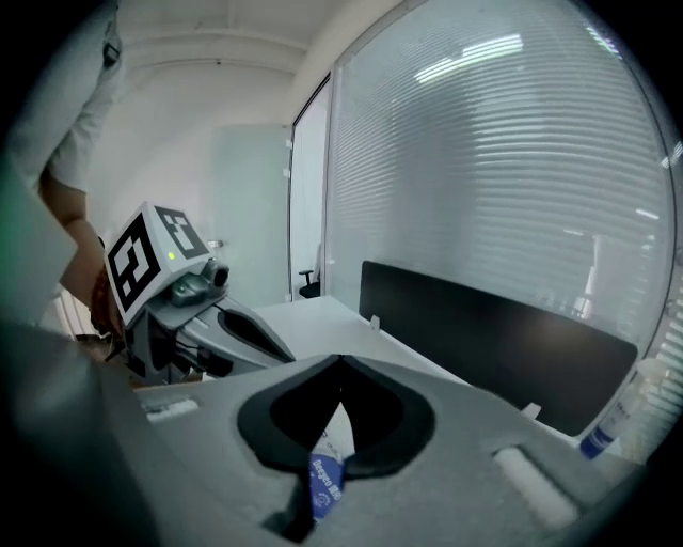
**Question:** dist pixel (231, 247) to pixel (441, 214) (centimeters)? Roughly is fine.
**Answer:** 168 centimeters or so.

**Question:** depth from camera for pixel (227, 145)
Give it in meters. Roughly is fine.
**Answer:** It's roughly 1.11 meters from the lens.

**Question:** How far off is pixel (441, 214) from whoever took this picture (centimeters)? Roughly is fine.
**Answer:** 37 centimeters from the camera.

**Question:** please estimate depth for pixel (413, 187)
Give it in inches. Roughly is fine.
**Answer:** That's 17 inches.

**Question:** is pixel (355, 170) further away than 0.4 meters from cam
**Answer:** yes

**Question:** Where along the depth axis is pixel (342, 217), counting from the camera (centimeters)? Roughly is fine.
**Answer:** About 76 centimeters.

